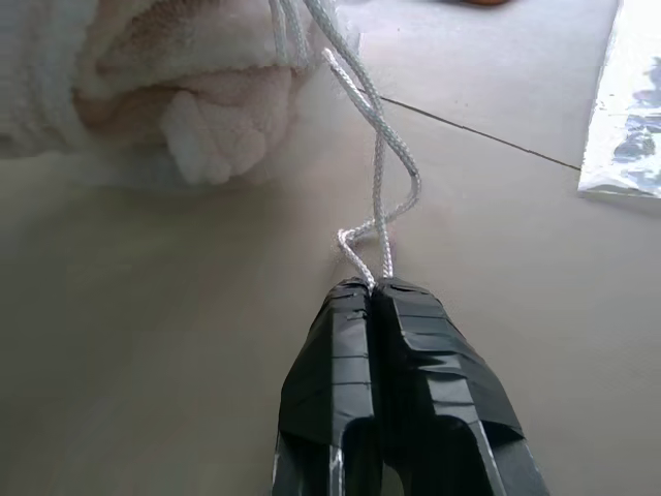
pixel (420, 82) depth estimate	222 millimeters.
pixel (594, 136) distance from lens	170 millimeters.
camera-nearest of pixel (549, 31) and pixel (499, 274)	Pixel (499, 274).
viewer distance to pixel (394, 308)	73 millimeters.
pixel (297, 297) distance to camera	125 millimeters.
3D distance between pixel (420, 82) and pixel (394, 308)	187 millimeters.
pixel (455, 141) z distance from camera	177 millimeters.
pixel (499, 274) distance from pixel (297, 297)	62 millimeters.
